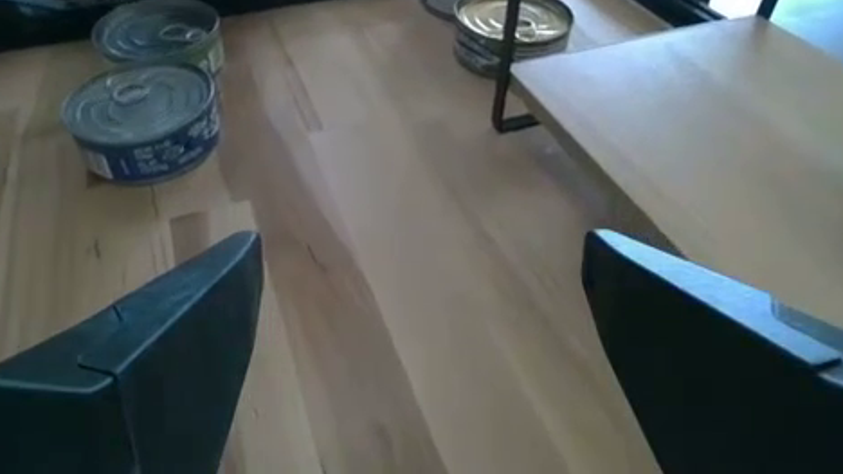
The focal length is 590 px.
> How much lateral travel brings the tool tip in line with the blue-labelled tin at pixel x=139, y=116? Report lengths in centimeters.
Left 15 centimeters
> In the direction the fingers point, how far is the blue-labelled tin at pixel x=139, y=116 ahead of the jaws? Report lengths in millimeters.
224 millimeters
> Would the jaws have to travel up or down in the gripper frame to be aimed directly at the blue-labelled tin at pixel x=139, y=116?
Down
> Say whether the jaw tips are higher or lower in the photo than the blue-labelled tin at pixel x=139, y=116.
Lower
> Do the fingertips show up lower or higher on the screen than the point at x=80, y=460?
Higher
